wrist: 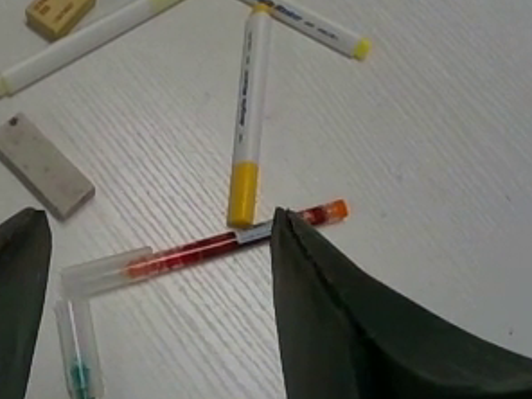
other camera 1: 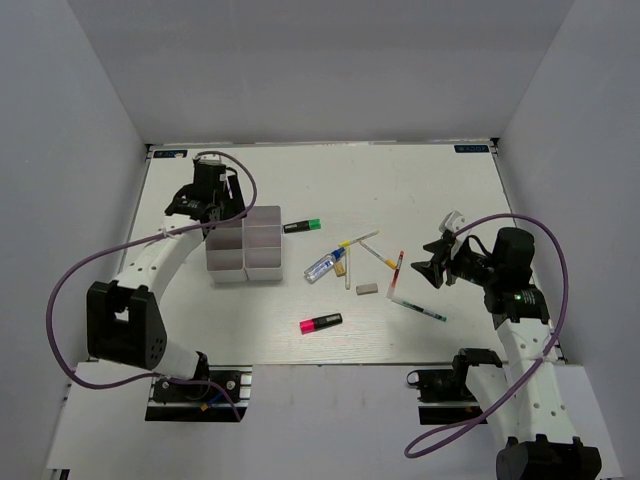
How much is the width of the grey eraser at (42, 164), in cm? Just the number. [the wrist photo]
2.4

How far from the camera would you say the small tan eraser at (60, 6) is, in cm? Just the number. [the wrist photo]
36.8

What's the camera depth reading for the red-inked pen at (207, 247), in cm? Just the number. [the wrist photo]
33.5

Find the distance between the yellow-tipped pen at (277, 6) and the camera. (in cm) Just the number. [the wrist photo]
38.4

